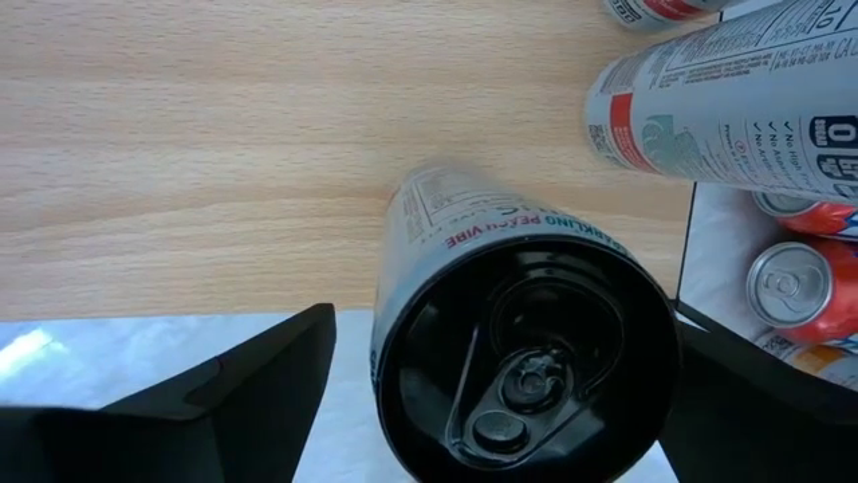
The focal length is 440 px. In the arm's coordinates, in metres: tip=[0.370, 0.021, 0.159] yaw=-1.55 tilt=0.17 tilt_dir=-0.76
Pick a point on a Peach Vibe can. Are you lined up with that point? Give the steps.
Peach Vibe can: at (518, 342)
Spot straight below the gripper: (473, 321)
Gap right in the picture ~ 0.004 m
Gap up in the picture ~ 0.004 m
Picture right, in the arm's axes = (cos(yaw), sin(yaw)) = (cos(-1.55), sin(-1.55)) = (0.021, -1.000)
Picture up, in the arm's axes = (-sin(yaw), cos(yaw)) = (1.000, 0.021)
Move = gap right * picture right + gap up * picture up = 0.004 * (0.021, -1.000) + 0.004 * (1.000, 0.021) = (0.004, -0.004) m
Target = tip + move = (0.370, 0.021) + (0.004, -0.004) = (0.374, 0.017) m
Length of the move = sqrt(0.004**2 + (-0.004)**2) = 0.006 m
Lined up (within 0.02 m)? 0.006 < 0.02, so yes
